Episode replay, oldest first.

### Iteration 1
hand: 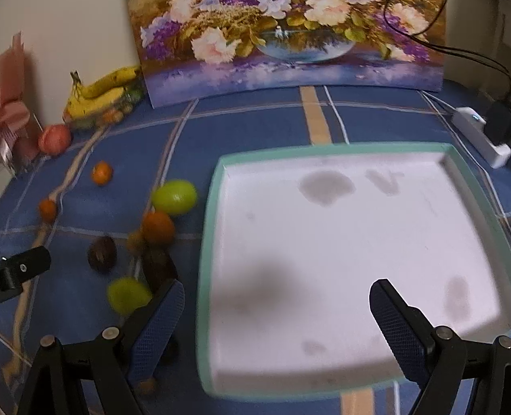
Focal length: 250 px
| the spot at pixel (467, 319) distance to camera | 0.143 m |

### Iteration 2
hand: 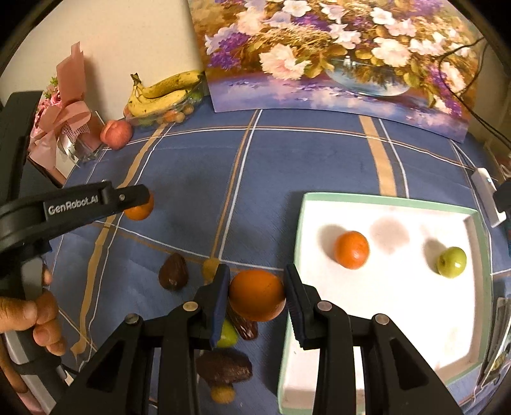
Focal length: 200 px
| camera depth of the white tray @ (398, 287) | 0.164 m |
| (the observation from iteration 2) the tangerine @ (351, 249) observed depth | 0.167 m |
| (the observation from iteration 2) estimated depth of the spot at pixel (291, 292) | 0.092 m |

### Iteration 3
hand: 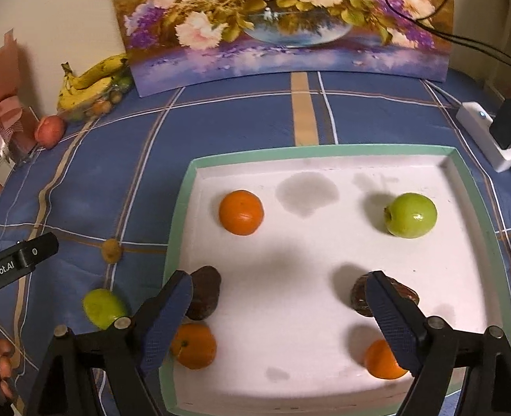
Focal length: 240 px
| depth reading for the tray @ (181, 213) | 0.212 m |

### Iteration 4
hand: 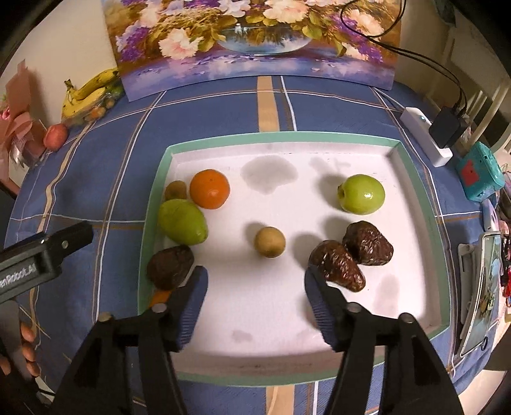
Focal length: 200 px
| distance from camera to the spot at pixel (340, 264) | 0.136 m |
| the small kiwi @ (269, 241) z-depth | 0.158 m |
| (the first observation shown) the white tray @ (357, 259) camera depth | 0.203 m |
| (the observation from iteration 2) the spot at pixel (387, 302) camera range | 0.160 m |
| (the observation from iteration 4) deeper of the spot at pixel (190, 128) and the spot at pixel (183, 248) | the spot at pixel (190, 128) |
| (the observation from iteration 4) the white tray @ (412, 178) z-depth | 0.176 m |
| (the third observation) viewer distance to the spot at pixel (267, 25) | 0.292 m |
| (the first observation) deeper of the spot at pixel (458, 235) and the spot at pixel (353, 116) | the spot at pixel (353, 116) |
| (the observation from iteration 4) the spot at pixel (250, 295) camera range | 0.159 m |
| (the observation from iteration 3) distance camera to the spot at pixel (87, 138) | 0.365 m |
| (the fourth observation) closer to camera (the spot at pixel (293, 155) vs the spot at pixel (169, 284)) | the spot at pixel (169, 284) |
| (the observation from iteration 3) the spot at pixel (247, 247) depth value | 0.207 m |
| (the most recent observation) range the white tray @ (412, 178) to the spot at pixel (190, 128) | 0.297 m |
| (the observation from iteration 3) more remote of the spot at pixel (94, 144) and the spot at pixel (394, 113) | the spot at pixel (94, 144) |
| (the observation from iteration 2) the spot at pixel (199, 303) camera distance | 0.078 m |
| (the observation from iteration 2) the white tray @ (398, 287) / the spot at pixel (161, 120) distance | 0.533 m |
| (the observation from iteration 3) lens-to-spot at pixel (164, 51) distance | 0.330 m |
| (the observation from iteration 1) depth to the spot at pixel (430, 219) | 0.210 m |
